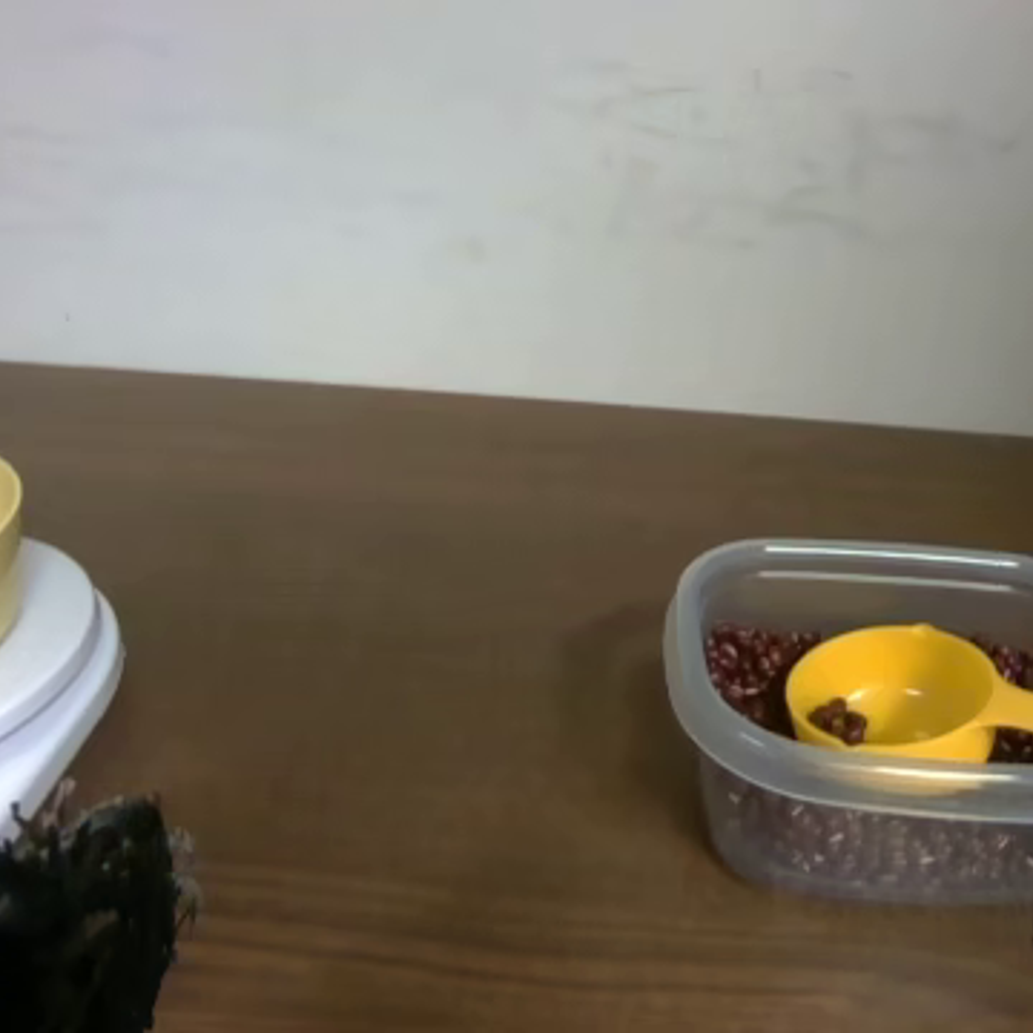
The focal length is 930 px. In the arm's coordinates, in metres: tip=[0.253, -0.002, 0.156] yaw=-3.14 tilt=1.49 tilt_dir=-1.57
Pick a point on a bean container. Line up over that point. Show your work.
Bean container: at (919, 833)
Spot straight below the gripper: below the image
Error right in the image ≈ 0.091 m
Error up in the image ≈ 0.122 m
Image right, in the arm's axes = (cos(yaw), sin(yaw)) = (cos(-3.14), sin(-3.14)) = (-1.000, -0.002)
Image up, in the arm's axes = (-sin(yaw), cos(yaw)) = (0.002, -1.000)
Move = error right × image right + error up × image up = 0.091 × (-1.000, -0.002) + 0.122 × (0.002, -1.000) = (-0.091, -0.122) m
Goal = tip + move = (0.253, -0.002) + (-0.091, -0.122) = (0.162, -0.124) m
Length of the move = √((-0.091)² + (-0.122)²) = 0.152 m
Lined up before the move (within 0.02 m)? 0.152 ≥ 0.02, so no
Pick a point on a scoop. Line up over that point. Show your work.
Scoop: at (919, 690)
Spot straight below the gripper: below the image
Error right in the image ≈ 0.105 m
Error up in the image ≈ 0.180 m
Image right, in the arm's axes = (cos(yaw), sin(yaw)) = (cos(-3.14), sin(-3.14)) = (-1.000, -0.002)
Image up, in the arm's axes = (-sin(yaw), cos(yaw)) = (0.002, -1.000)
Move = error right × image right + error up × image up = 0.105 × (-1.000, -0.002) + 0.180 × (0.002, -1.000) = (-0.105, -0.180) m
Goal = tip + move = (0.253, -0.002) + (-0.105, -0.180) = (0.148, -0.182) m
Length of the move = √((-0.105)² + (-0.180)²) = 0.208 m
Lined up before the move (within 0.02 m)? 0.208 ≥ 0.02, so no
